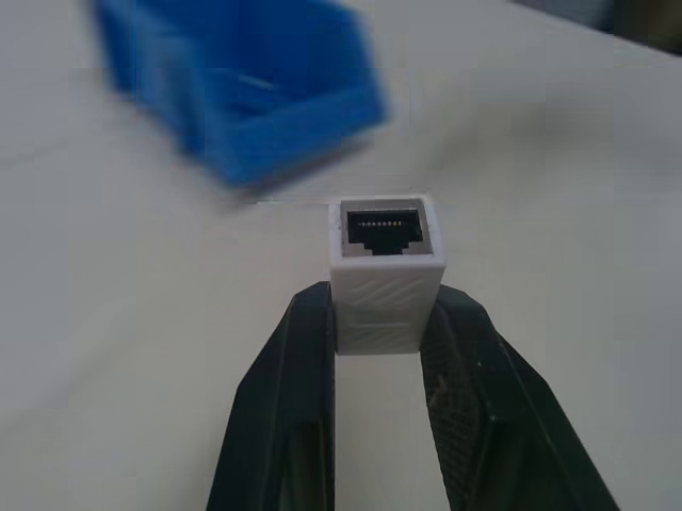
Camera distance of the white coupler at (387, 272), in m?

Around 0.077 meters.

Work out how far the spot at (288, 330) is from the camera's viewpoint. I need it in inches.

Roughly 2.9 inches.

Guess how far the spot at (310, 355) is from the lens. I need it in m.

About 0.069 meters from the camera.

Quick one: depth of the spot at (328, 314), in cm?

Somewhere near 8.0 centimeters.

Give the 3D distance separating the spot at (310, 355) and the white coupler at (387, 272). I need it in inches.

About 0.8 inches apart.

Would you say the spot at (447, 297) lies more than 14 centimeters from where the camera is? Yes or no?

no

